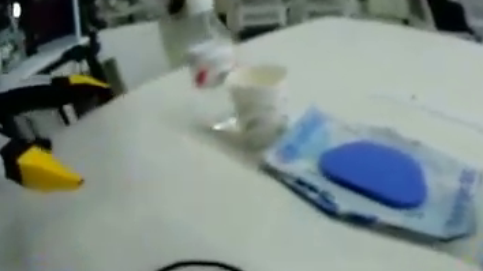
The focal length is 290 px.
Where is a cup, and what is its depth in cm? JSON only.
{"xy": [255, 87], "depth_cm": 28.0}
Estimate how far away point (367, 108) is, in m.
0.369
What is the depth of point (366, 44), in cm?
61.9
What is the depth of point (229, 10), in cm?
445.7
